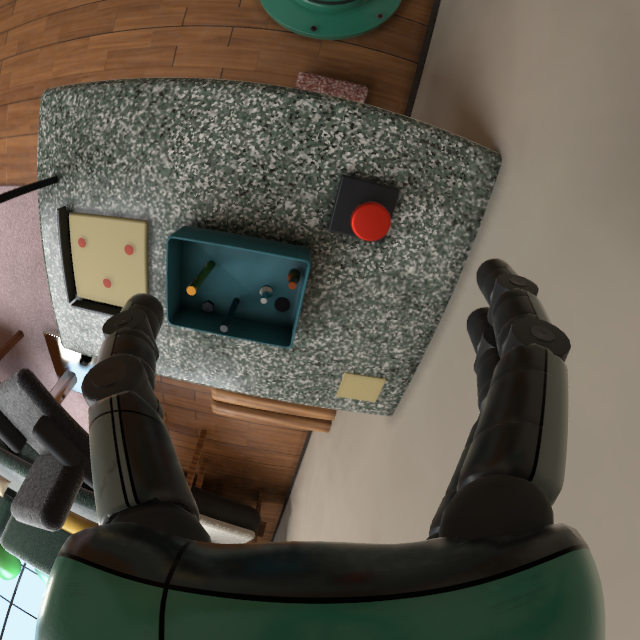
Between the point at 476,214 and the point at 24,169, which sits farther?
the point at 24,169

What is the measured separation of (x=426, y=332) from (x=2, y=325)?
2588 mm

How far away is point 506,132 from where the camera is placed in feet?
1.33

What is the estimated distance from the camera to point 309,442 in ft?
5.93

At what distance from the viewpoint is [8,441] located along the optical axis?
43.83 inches

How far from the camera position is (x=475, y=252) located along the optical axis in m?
0.48

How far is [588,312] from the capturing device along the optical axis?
243 mm

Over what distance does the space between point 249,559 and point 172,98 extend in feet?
1.77

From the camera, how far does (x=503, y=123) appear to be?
41.2 cm

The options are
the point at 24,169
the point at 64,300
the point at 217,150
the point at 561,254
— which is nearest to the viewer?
the point at 561,254

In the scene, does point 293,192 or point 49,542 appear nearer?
point 293,192

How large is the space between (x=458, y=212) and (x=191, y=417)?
1907 mm

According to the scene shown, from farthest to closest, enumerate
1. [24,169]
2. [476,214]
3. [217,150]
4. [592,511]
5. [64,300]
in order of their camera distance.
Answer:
[24,169]
[64,300]
[476,214]
[217,150]
[592,511]

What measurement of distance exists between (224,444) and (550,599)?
7.363 ft

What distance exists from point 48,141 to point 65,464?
1456 mm

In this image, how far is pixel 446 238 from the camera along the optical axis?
1.617 ft

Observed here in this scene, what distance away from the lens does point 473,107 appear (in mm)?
515

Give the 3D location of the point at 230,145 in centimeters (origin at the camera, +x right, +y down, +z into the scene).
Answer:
(-13.2, -25.7, 41.7)

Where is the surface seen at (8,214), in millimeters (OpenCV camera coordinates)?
(-1701, -576, 1111)

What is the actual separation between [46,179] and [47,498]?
1419 mm

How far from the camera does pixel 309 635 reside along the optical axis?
1.9 cm

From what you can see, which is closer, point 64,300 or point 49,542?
point 64,300

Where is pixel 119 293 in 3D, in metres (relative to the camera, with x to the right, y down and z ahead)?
(-0.379, -0.050, 0.530)
